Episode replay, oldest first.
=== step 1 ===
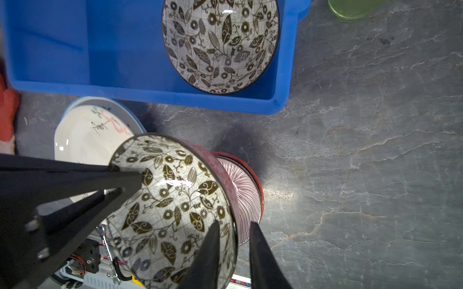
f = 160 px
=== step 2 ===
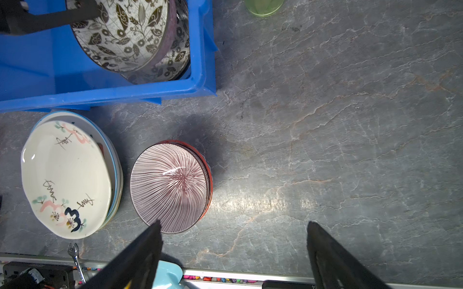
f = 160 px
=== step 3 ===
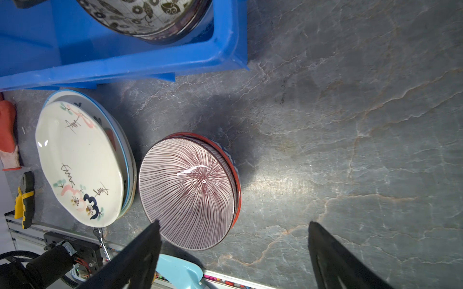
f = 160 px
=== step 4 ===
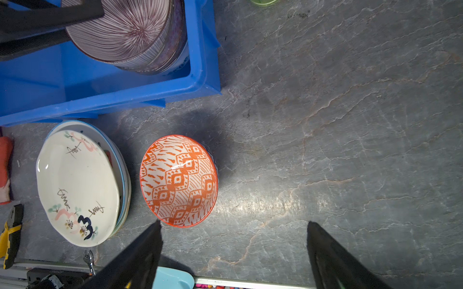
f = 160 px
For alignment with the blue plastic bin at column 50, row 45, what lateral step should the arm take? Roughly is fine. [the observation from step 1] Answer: left by 277 mm
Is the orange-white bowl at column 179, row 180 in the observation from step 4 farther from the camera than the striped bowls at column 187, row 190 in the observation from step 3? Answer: yes
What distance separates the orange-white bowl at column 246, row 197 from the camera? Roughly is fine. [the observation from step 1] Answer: 193 mm
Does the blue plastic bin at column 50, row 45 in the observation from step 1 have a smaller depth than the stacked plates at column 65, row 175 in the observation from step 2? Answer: yes
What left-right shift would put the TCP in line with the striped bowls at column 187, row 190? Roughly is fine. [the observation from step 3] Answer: left by 58 mm
